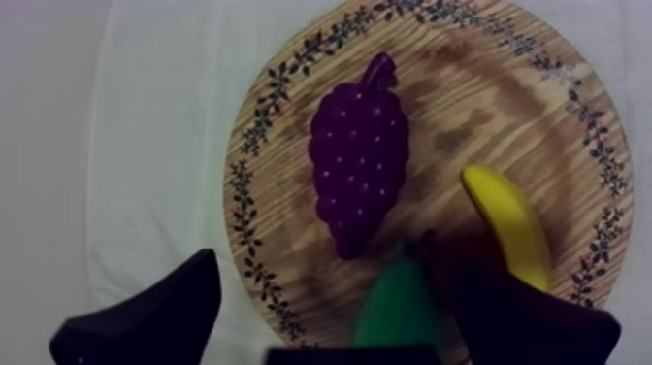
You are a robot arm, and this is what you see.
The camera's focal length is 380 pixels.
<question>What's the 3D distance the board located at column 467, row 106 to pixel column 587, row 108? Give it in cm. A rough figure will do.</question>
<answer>9 cm</answer>
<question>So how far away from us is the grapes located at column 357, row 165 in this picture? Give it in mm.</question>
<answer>235 mm</answer>
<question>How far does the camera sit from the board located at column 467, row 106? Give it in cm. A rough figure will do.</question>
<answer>25 cm</answer>
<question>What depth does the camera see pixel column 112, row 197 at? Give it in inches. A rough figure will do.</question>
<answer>16 in</answer>
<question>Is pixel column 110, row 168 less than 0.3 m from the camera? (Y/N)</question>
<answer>N</answer>
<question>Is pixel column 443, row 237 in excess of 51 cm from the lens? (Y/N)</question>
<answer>N</answer>
